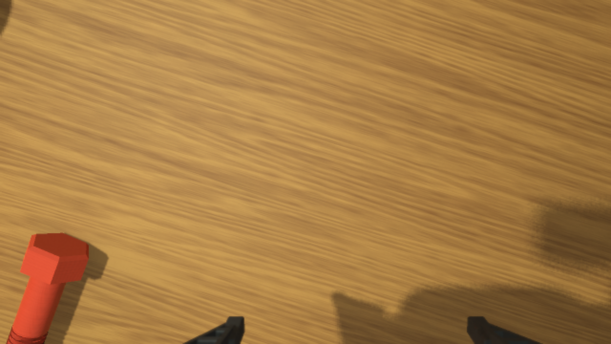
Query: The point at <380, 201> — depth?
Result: I'd say 254 millimeters.
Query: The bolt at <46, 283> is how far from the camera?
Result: I'd say 240 millimeters.
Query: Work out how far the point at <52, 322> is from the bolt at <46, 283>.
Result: Straight line: 46 millimeters.
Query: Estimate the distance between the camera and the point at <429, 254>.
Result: Around 257 millimeters.
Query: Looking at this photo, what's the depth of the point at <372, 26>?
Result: I'd estimate 241 millimeters.
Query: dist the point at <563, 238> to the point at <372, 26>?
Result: Somewhere around 171 millimeters.
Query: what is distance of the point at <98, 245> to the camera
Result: I'd say 262 millimeters.
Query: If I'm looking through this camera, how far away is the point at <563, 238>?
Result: That's 253 millimeters.
